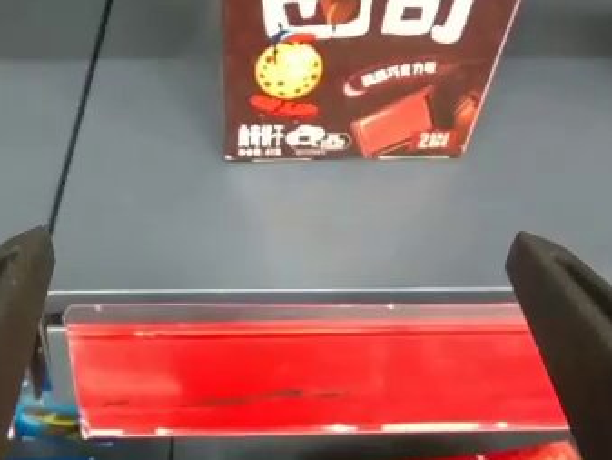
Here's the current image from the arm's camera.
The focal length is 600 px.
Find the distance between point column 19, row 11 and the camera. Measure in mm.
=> Point column 19, row 11 sits about 287 millimetres away.
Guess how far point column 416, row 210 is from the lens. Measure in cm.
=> Maybe 21.6 centimetres.
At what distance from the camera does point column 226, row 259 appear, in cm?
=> 19.4 centimetres or so.
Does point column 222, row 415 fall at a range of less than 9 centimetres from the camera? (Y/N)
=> N
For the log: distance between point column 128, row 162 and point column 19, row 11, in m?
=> Around 0.129 metres, point to point.
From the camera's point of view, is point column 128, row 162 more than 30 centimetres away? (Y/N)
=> N
